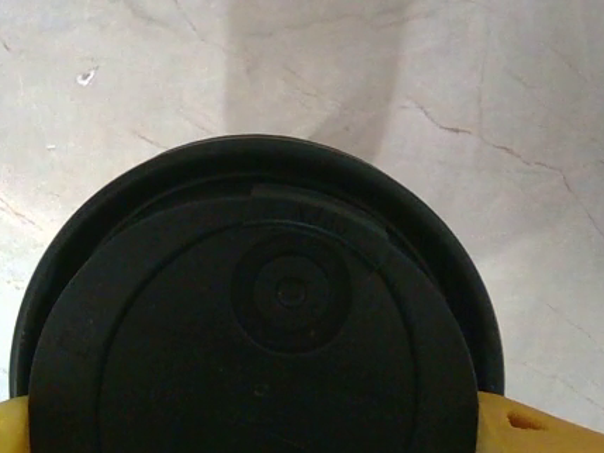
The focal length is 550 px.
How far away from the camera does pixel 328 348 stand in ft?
0.270

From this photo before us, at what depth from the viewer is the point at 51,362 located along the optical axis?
0.080m

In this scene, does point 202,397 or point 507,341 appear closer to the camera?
point 202,397

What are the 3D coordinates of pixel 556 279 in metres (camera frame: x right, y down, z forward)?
(0.107, 0.022, 0.245)

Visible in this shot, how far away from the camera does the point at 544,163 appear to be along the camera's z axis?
0.782ft

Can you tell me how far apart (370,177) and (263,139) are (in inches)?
0.75

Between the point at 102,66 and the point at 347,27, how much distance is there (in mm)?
106

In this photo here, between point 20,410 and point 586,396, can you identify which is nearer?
point 20,410

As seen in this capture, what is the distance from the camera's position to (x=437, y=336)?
0.274ft

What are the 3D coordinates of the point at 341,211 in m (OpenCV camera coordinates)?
(0.006, -0.002, 0.082)

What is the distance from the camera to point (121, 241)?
0.080 metres

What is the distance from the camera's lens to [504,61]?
0.764ft

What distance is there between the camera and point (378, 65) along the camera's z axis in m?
0.233

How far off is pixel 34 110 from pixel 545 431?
0.233 m

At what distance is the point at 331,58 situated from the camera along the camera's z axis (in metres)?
0.233

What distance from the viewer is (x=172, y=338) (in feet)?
0.266

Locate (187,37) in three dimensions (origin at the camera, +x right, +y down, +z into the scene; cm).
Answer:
(-4.9, -8.1, 23.2)

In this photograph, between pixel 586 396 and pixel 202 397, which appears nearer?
pixel 202 397

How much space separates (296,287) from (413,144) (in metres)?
0.168

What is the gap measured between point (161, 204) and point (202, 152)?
12 millimetres
